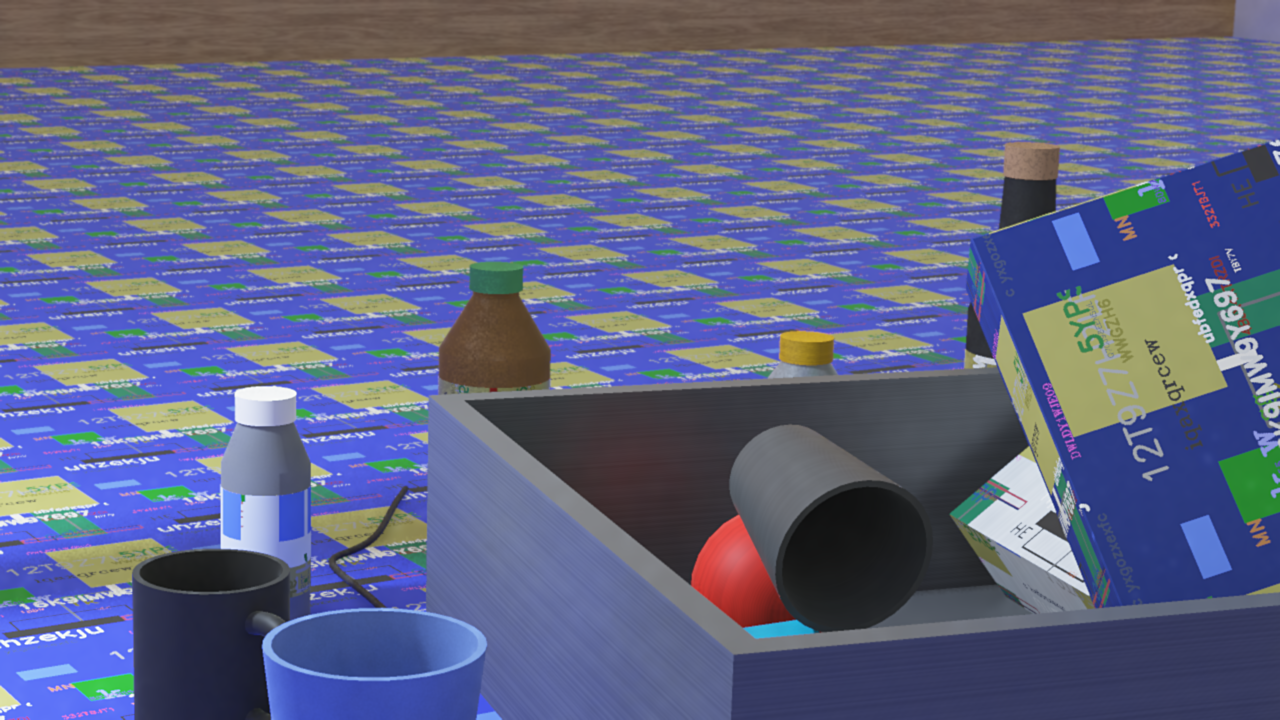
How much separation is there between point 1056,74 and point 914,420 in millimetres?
3141

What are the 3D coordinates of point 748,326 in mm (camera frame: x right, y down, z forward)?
(89, -27, 2010)

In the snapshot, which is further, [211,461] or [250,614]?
[211,461]

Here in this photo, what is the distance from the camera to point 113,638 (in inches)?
47.16

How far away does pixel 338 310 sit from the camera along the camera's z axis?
202.4 cm

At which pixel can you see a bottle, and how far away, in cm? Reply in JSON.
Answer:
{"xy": [269, 487], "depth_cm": 120.4}

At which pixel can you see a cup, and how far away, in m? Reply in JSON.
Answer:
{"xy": [837, 540], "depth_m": 1.080}

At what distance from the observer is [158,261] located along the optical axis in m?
2.222

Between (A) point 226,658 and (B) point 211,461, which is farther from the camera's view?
(B) point 211,461

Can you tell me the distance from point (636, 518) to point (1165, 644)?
39.5cm

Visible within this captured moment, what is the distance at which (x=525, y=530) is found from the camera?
1.058 meters

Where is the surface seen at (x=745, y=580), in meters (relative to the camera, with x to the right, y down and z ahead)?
(0.049, 0.102, 1.133)

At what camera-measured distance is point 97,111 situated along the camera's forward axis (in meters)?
3.340

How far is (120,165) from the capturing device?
282.8 centimetres

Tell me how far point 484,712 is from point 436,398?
0.166 meters

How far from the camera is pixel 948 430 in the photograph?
1290 mm

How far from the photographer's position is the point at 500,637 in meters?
1.101

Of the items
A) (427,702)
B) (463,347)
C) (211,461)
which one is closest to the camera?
(427,702)

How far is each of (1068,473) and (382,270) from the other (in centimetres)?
125.0
